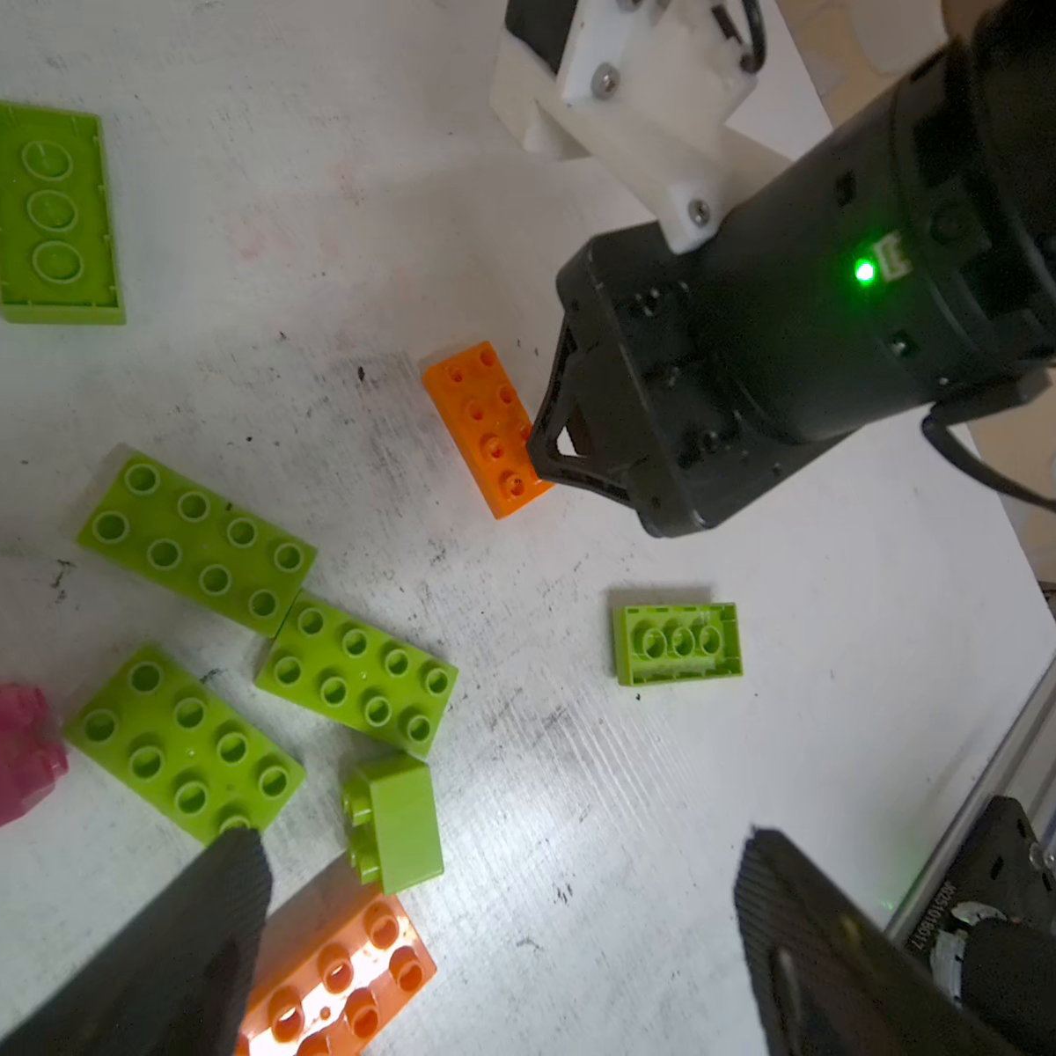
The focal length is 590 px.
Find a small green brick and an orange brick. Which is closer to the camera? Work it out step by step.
Small green brick: at (164, 735), depth ≈ 17.3 cm
Orange brick: at (468, 386), depth ≈ 23.3 cm
Depths: 17.3 < 23.3
Closer: small green brick
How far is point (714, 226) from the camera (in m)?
0.143
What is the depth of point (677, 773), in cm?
26.0
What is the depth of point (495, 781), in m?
0.224
